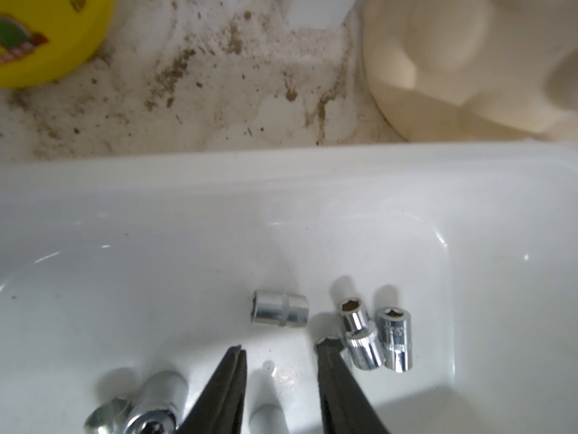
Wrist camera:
If a grasp were aimed at the exact centre of this view, on which side of the cream pot at (457, 75) would the gripper close, right or left? left
From the point of view of a person staring straight into this camera, is the yellow container at (6, 40) toward their left or right? right
